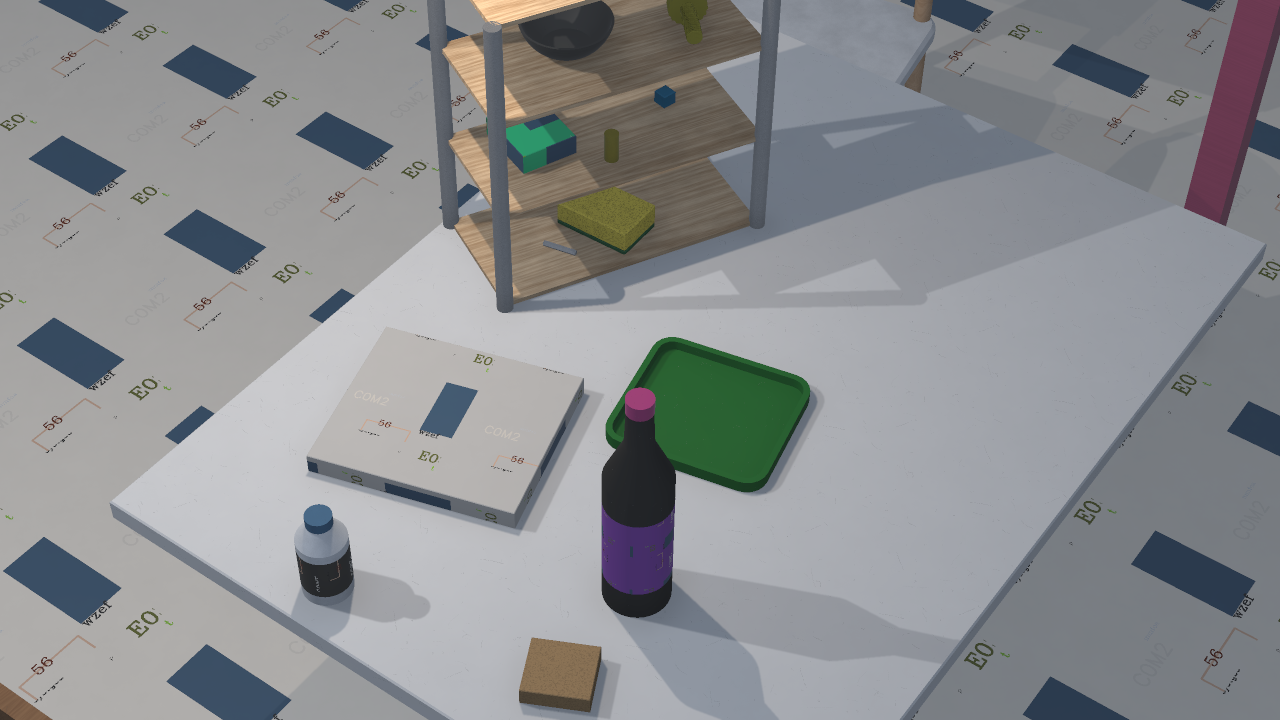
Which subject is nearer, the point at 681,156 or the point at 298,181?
the point at 681,156

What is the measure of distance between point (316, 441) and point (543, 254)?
0.42 metres

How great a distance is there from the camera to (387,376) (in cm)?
247.5

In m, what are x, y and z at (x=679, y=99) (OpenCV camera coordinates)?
(0.049, -0.325, 2.651)

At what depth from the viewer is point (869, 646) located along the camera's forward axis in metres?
2.24

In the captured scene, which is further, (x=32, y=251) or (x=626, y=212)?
(x=32, y=251)

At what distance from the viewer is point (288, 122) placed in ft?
12.92

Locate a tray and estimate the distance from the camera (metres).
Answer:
[716, 412], 2.473 metres

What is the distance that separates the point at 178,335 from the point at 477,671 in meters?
1.50

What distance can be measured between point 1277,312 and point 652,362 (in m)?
1.53

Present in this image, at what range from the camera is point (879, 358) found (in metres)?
2.54

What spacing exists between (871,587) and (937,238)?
57.6 cm

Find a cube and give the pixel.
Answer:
[664, 96]

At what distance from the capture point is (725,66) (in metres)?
2.93

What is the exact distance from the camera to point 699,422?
2462 mm

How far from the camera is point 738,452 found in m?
2.43

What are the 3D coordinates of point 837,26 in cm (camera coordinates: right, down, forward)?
(31.7, -53.5, 340.3)

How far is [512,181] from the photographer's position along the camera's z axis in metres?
2.54

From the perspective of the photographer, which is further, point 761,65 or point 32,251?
point 32,251
